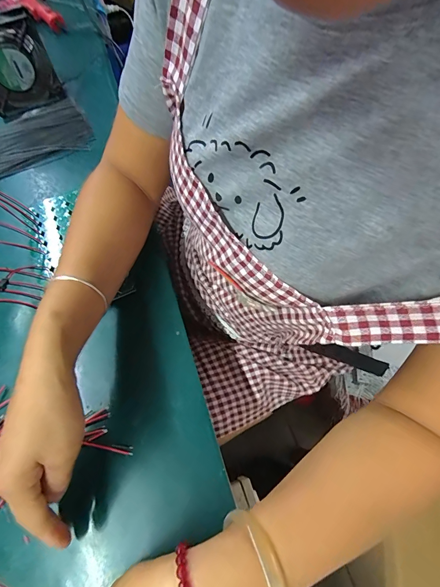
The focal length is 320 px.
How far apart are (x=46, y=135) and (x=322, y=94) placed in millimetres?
513

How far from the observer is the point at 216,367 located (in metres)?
0.443

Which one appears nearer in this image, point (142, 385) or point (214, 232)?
point (214, 232)

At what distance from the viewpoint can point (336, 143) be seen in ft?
0.594

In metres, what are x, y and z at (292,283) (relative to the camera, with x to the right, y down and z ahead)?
(0.053, -0.007, 0.239)

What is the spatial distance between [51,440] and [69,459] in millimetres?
21

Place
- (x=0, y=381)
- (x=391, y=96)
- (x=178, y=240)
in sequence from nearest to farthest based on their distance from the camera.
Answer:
(x=391, y=96) < (x=0, y=381) < (x=178, y=240)

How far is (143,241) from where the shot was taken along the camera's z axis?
37.3 cm

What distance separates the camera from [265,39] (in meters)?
0.179

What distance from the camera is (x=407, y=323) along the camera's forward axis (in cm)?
21.2

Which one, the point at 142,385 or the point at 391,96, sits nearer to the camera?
the point at 391,96

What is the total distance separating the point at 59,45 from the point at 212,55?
0.623m

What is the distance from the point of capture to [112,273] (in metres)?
0.321

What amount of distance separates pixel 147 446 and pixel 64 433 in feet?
0.350

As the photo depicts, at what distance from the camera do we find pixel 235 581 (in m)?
0.179

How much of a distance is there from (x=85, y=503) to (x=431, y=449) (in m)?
0.299

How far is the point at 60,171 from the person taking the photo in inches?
19.85

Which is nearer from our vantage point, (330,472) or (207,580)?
(207,580)

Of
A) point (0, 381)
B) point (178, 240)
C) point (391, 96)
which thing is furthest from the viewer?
point (178, 240)

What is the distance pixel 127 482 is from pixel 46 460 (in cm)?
11.0

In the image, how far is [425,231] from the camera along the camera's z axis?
184 millimetres

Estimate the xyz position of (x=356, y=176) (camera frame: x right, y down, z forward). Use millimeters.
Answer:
(75, -65, 184)

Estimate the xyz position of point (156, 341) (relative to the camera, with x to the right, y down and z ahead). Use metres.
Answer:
(-0.073, 0.055, 0.360)
